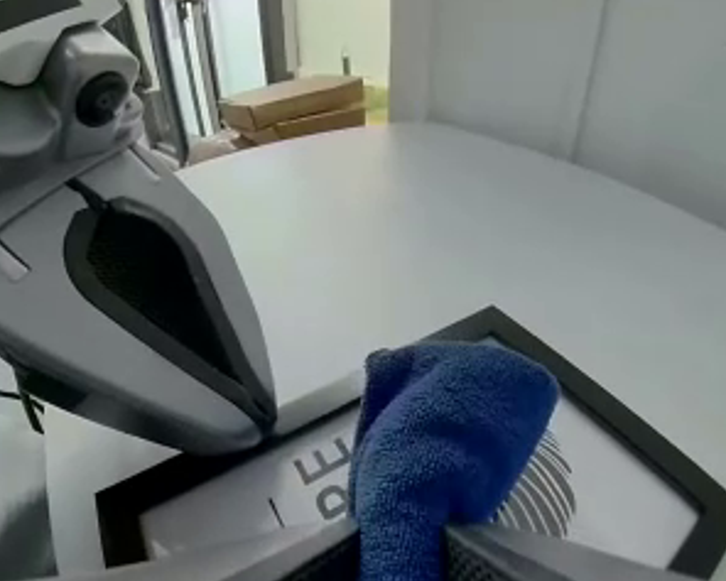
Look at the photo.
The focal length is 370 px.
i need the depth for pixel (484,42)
51.9 cm from the camera.

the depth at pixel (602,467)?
It's 11.5 cm away.

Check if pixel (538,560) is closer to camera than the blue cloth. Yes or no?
Yes

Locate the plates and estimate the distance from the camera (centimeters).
I'd need a view that shows the plates, and this one doesn't.

